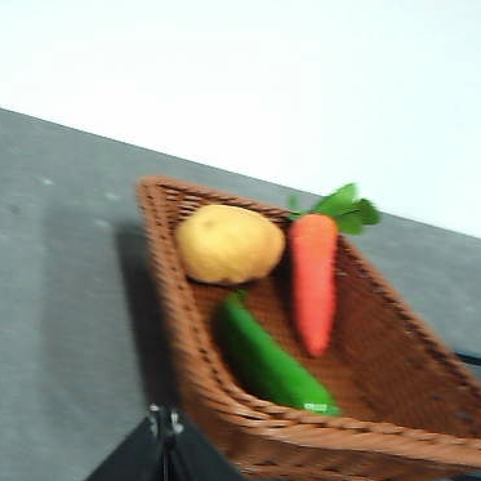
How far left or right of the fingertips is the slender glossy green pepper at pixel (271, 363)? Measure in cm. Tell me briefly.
Approximately 6.3 cm to the right.
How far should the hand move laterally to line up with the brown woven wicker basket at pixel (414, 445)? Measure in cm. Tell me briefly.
11.9 cm to the right.
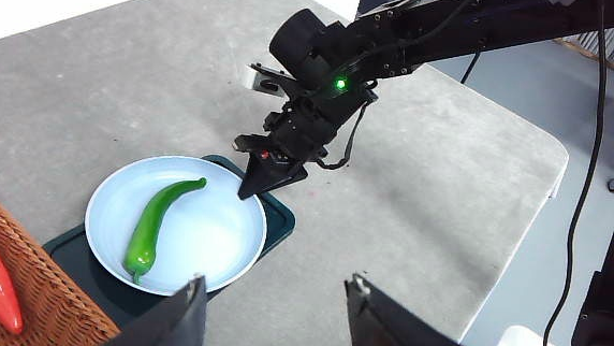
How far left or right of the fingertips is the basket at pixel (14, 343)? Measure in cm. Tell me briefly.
Approximately 24.4 cm to the left.
